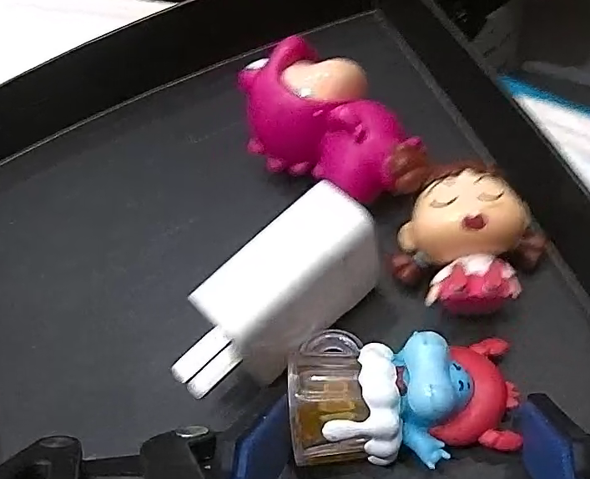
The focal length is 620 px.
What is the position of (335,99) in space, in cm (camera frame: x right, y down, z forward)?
(1.1, -4.2, 18.3)

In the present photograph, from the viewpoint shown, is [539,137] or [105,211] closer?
[539,137]

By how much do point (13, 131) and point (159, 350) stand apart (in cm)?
12.1

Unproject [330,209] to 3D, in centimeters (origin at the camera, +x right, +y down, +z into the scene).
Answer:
(0.9, -0.7, 15.2)

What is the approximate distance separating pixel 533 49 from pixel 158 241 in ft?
2.248

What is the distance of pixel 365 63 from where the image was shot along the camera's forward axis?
230mm

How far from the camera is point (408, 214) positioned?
186mm

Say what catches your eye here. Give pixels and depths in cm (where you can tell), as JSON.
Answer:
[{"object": "clear amber mug", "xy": [329, 405]}, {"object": "pink dress", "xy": [470, 238], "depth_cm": 15.1}, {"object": "tray floor", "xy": [15, 288], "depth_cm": 20.5}]

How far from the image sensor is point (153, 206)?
21.1cm

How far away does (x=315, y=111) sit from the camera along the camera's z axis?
183mm

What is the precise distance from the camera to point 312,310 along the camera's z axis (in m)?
0.153

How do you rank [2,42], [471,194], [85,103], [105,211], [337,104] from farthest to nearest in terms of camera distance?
[2,42], [85,103], [105,211], [337,104], [471,194]

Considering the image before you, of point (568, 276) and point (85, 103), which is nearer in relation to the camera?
point (568, 276)

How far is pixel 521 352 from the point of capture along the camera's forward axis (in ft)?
0.507

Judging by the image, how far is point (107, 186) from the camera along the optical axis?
0.221 m

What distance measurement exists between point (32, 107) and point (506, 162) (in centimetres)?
18.0

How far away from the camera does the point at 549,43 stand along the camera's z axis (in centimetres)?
72.0

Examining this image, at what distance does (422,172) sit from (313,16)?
104mm
